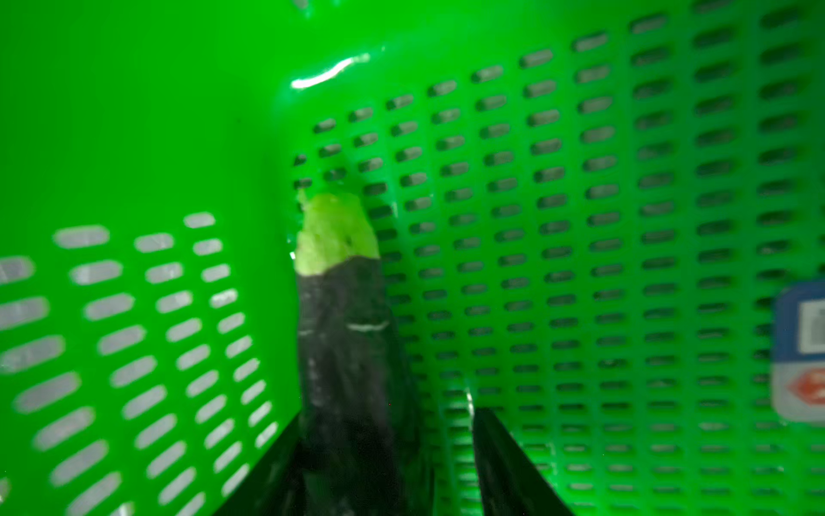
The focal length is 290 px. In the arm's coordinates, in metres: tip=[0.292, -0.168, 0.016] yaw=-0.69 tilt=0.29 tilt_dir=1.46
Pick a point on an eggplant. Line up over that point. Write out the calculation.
Eggplant: pixel (349, 340)
Where the gripper would land: (398, 422)
Error right in the picture: about -0.011 m
Error up in the picture: about 0.035 m
Picture right, in the arm's axes = (cos(yaw), sin(yaw)) = (cos(-0.69), sin(-0.69)) = (0.771, -0.637)
Picture up, in the arm's axes = (-sin(yaw), cos(yaw)) = (0.637, 0.771)
Move = error right * picture right + error up * picture up = -0.011 * (0.771, -0.637) + 0.035 * (0.637, 0.771) = (0.014, 0.034) m
Goal = tip + move = (0.292, -0.168) + (0.014, 0.034) = (0.306, -0.134) m
Length of the move = sqrt(0.014^2 + 0.034^2) = 0.037 m
Lined up before the move (within 0.02 m)? 0.037 >= 0.02, so no
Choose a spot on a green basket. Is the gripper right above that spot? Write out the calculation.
Green basket: pixel (581, 223)
Where the gripper would land: (398, 422)
Error right in the picture: about 0.051 m
Error up in the picture: about 0.061 m
Picture right, in the arm's axes = (cos(yaw), sin(yaw)) = (cos(-0.69), sin(-0.69)) = (0.771, -0.637)
Picture up, in the arm's axes = (-sin(yaw), cos(yaw)) = (0.637, 0.771)
Move = error right * picture right + error up * picture up = 0.051 * (0.771, -0.637) + 0.061 * (0.637, 0.771) = (0.078, 0.015) m
Goal = tip + move = (0.292, -0.168) + (0.078, 0.015) = (0.370, -0.153) m
Length of the move = sqrt(0.078^2 + 0.015^2) = 0.079 m
Lined up (within 0.02 m)? 0.079 >= 0.02, so no
